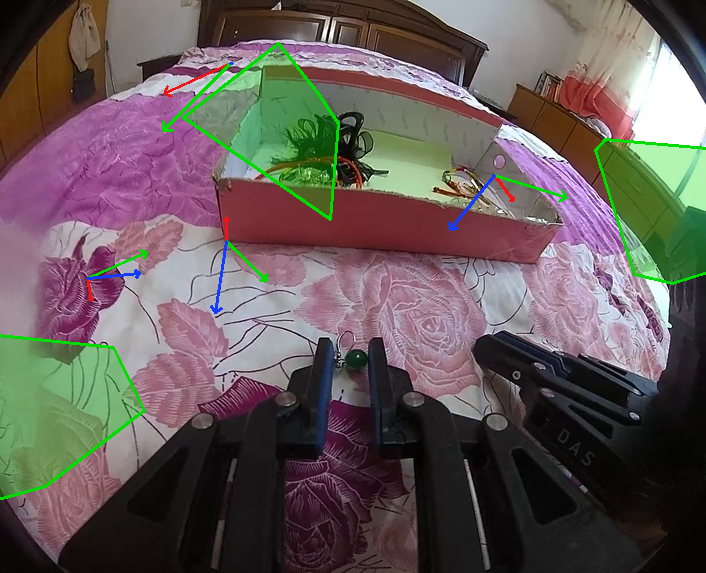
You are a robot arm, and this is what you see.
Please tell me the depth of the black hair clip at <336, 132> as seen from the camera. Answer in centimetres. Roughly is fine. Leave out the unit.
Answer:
20
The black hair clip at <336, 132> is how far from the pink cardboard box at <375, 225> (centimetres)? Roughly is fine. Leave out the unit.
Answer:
10
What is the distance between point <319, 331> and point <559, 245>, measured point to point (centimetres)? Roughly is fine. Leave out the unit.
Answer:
29
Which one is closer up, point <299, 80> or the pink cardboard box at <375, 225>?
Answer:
pink cardboard box at <375, 225>
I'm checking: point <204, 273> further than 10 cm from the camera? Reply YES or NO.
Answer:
YES
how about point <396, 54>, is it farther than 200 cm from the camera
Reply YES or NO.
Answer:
NO
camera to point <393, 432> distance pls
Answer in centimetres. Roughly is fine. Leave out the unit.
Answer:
7
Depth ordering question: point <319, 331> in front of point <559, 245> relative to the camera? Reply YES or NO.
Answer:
YES
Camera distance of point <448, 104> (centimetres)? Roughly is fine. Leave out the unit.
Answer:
23
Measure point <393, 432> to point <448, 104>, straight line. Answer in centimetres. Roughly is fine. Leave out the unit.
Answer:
30
